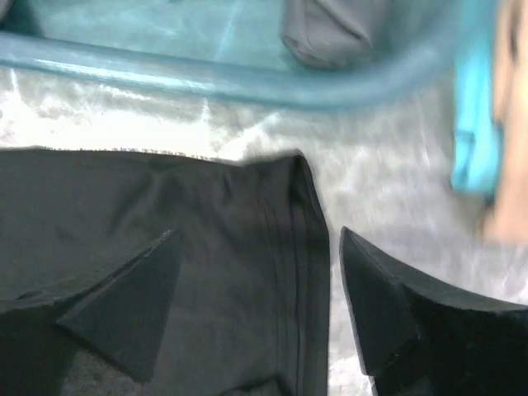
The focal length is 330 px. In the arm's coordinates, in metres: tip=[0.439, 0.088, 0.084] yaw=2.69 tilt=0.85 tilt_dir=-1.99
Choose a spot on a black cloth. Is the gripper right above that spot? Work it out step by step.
Black cloth: at (246, 332)
Where the gripper would land: (268, 221)
Error right in the image ≈ -0.015 m
Error up in the image ≈ -0.079 m
Image right, in the arm's axes = (cos(yaw), sin(yaw)) = (cos(2.69), sin(2.69)) = (-0.900, 0.436)
Image up, in the arm's axes = (-sin(yaw), cos(yaw)) = (-0.436, -0.900)
Move = error right · image right + error up · image up = -0.015 · (-0.900, 0.436) + (-0.079) · (-0.436, -0.900) = (0.048, 0.065) m
Goal = tip + move = (0.439, 0.088) + (0.048, 0.065) = (0.487, 0.153) m
Distance to move = √(0.048² + 0.065²) = 0.081 m
Lined up (within 0.02 m)? 0.081 ≥ 0.02, so no
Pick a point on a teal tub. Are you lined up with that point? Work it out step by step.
Teal tub: at (219, 49)
Where the gripper would land: (268, 221)
Error right in the image ≈ -0.033 m
Error up in the image ≈ 0.115 m
Image right, in the arm's axes = (cos(yaw), sin(yaw)) = (cos(2.69), sin(2.69)) = (-0.900, 0.436)
Image up, in the arm's axes = (-sin(yaw), cos(yaw)) = (-0.436, -0.900)
Move = error right · image right + error up · image up = -0.033 · (-0.900, 0.436) + 0.115 · (-0.436, -0.900) = (-0.020, -0.118) m
Goal = tip + move = (0.439, 0.088) + (-0.020, -0.118) = (0.419, -0.030) m
Distance to move = √((-0.020)² + (-0.118)²) = 0.120 m
Lined up (within 0.02 m)? 0.120 ≥ 0.02, so no
